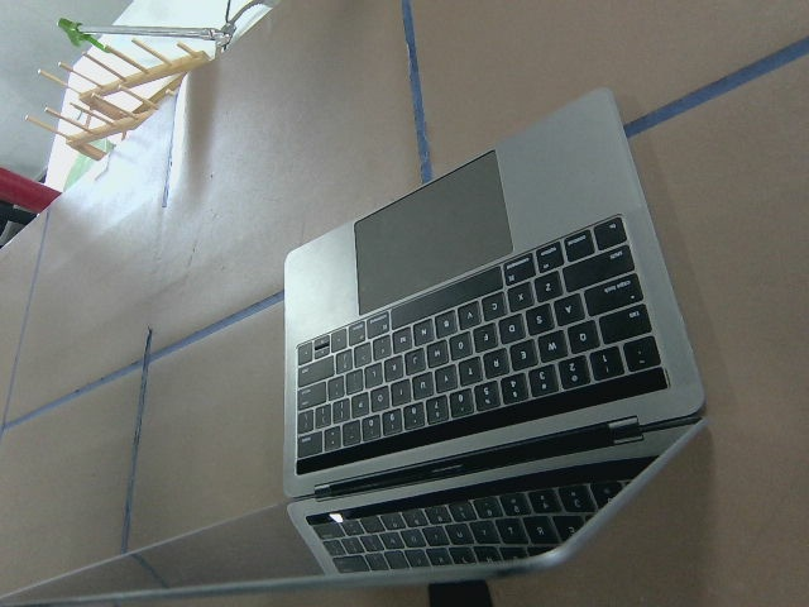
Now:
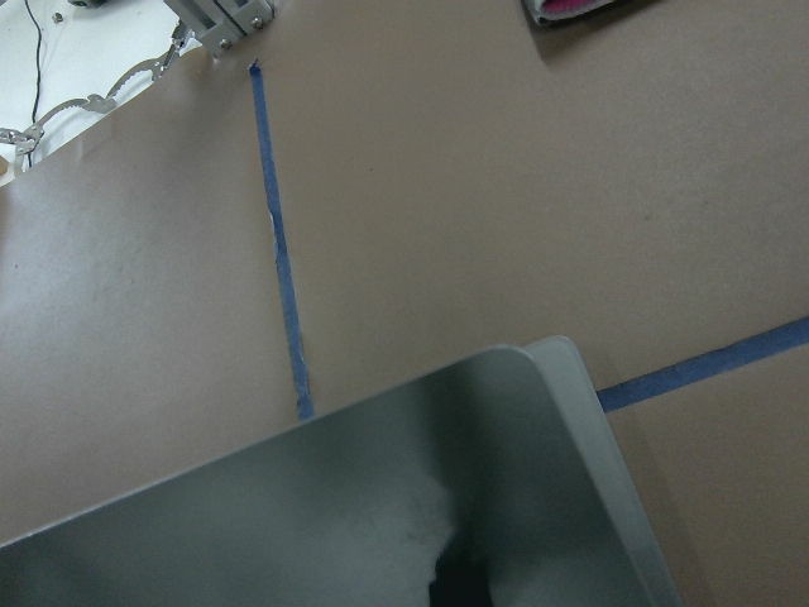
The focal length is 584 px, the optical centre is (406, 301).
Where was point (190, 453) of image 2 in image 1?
[348, 211]
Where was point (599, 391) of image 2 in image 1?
[626, 124]
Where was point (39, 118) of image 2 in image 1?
[232, 16]
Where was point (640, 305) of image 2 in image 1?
[664, 61]
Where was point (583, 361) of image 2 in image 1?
[618, 105]
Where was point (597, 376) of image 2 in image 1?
[626, 114]
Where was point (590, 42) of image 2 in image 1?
out of view
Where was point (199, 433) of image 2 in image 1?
[354, 197]
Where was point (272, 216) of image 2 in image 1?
[408, 46]
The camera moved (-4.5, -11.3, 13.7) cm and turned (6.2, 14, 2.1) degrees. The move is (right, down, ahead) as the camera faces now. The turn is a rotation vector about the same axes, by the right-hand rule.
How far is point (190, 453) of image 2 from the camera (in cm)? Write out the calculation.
In image 1: (348, 211)
Lens distortion: small
Corrected for the turn = (348, 211) rotated by (-6.2, -14, -2.1) degrees = (196, 277)
Disparity in y = 277 - 453 = -176 px
Pixels from centre = 277 - 301 = -24 px
Depth = (focal length × move down - pixels from centre × move ahead) / disparity = (584 × (-11.3) - (-24) × 13.7) / (-176) = (-6599.2 - (-328.8)) / (-176) = -6270.4 / (-176) = 35.6 cm
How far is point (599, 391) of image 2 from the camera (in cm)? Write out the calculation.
In image 1: (626, 124)
Lens distortion: small
Corrected for the turn = (626, 124) rotated by (-6.2, -14, -2.1) degrees = (466, 194)
Disparity in y = 194 - 391 = -197 px
Pixels from centre = 194 - 301 = -107 px
Depth = (focal length × move down - pixels from centre × move ahead) / disparity = (584 × (-11.3) - (-107) × 13.7) / (-197) = (-6599.2 - (-1465.9)) / (-197) = -5133.3 / (-197) = 26.1 cm
